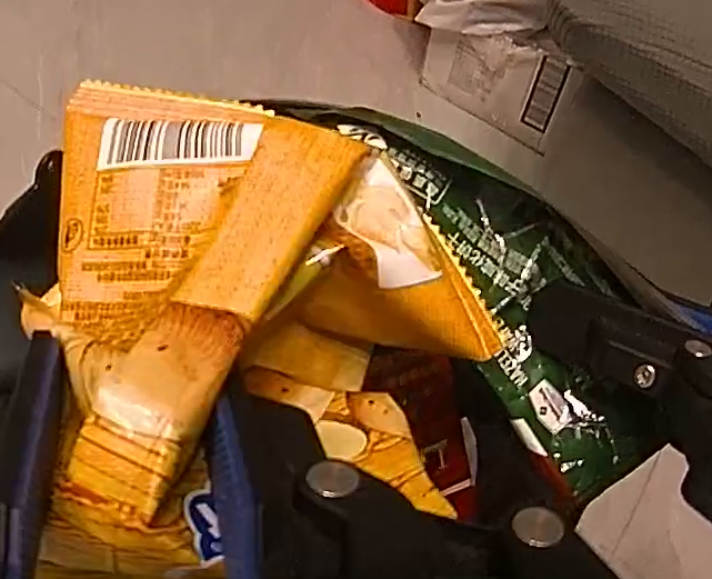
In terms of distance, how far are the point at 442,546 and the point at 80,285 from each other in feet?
0.267

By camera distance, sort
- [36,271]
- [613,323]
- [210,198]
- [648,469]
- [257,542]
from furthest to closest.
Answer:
1. [648,469]
2. [36,271]
3. [613,323]
4. [210,198]
5. [257,542]

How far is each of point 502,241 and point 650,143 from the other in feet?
1.683

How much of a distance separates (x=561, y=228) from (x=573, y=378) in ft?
0.136

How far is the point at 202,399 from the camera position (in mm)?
100

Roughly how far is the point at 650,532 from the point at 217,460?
28.74 inches

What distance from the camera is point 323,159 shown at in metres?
0.137

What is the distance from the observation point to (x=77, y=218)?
128 mm

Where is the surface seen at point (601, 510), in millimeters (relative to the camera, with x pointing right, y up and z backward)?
(281, -240, -687)

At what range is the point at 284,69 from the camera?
3.196 feet

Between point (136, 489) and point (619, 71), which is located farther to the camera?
point (619, 71)

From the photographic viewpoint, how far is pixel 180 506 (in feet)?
0.324

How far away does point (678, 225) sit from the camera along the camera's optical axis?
2.163ft

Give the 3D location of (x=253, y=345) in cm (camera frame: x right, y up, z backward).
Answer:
(-1.9, -1.0, -12.8)

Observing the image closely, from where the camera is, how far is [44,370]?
9.8cm

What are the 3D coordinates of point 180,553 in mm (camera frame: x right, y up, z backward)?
(-24, -40, -96)

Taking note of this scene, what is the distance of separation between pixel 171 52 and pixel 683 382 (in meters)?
0.963

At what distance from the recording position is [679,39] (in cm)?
50.6

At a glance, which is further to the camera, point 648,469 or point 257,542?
point 648,469

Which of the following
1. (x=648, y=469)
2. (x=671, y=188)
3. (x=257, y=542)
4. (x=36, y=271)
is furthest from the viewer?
(x=648, y=469)

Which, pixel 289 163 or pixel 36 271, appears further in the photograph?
pixel 36 271

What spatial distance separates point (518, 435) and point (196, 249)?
110 millimetres

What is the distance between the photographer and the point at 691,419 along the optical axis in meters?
0.119
